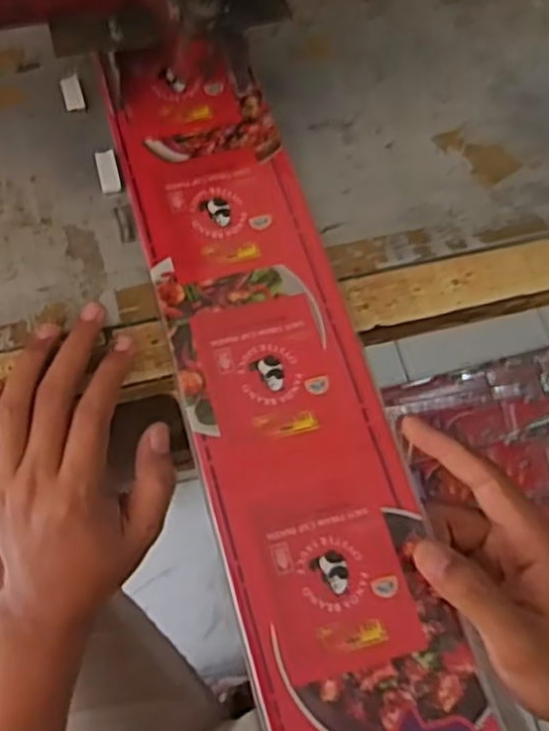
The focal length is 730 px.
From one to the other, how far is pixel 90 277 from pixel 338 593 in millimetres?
217

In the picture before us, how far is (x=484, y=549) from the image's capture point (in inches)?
16.52

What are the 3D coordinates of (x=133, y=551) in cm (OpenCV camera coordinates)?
(-7.8, 9.9, 40.4)

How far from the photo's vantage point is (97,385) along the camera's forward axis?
378mm

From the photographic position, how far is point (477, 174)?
494mm

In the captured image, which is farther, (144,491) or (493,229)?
(493,229)

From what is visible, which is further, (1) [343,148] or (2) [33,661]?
(1) [343,148]

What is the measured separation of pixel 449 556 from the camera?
1.263 ft

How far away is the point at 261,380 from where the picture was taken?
0.416m

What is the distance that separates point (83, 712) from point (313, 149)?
1.430 ft

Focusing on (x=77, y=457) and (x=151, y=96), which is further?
(x=151, y=96)

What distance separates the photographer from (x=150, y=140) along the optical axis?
45.3 centimetres

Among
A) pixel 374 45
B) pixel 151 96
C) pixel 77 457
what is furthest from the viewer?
pixel 374 45

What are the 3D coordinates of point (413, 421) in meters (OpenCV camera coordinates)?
(0.071, 0.028, 0.410)

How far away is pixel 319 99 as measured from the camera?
0.494 metres

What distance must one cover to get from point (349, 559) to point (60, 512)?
150mm

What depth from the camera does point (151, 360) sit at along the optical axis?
1.355 feet

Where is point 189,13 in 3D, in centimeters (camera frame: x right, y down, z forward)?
(-4.6, -18.9, 37.4)

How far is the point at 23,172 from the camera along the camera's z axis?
433 millimetres

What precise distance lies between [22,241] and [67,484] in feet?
0.488

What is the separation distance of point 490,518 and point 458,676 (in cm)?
7.7

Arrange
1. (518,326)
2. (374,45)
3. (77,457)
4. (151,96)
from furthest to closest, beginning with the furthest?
(518,326) > (374,45) > (151,96) > (77,457)

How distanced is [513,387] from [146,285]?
1074 mm
